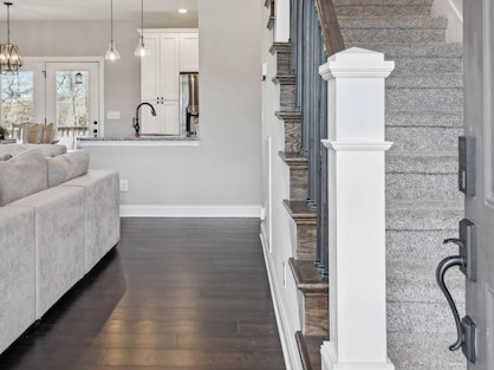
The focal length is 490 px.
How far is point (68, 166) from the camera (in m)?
3.652
